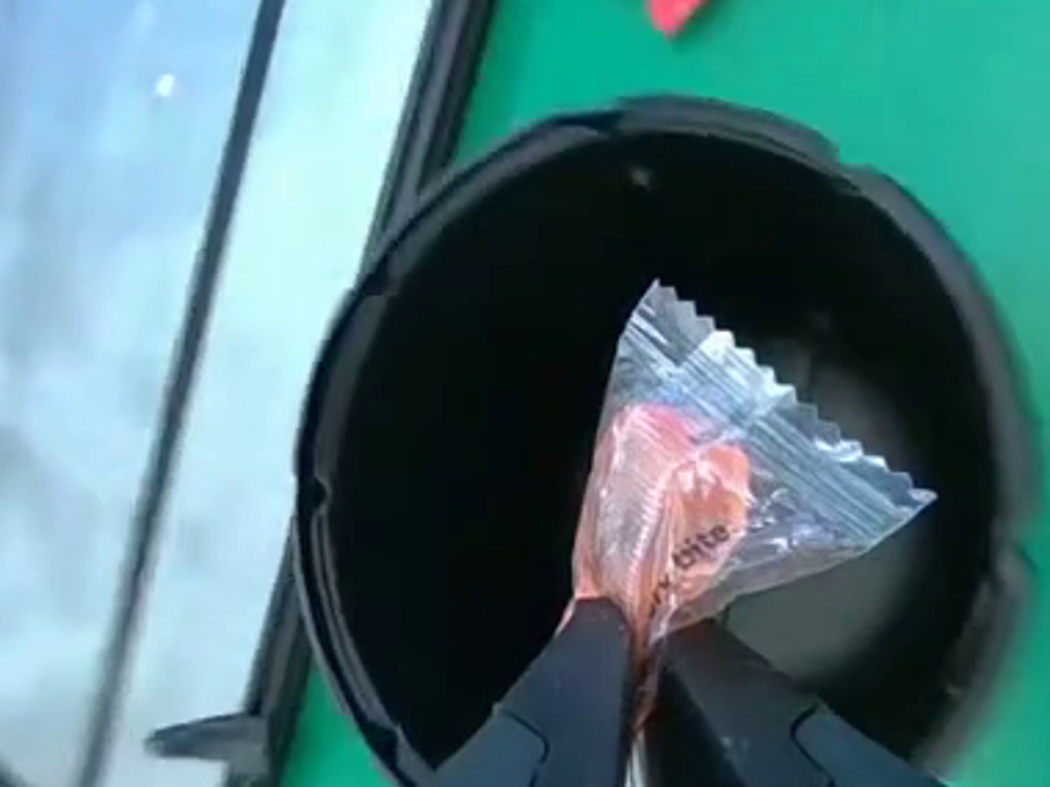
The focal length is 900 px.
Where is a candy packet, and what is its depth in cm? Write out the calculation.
Position in the image: (741, 498)
Edges: (621, 607), (791, 393)
Apparent size = sqrt((791 - 621)^2 + (607 - 393)^2) = 273 px
True size: about 3.3 cm
Distance from the camera = focal length * true size / apparent size = 900 * 3.3 / 273 = 10.9 cm
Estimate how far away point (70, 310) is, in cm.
206.0
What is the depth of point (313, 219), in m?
1.66
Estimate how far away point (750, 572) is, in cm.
10.1
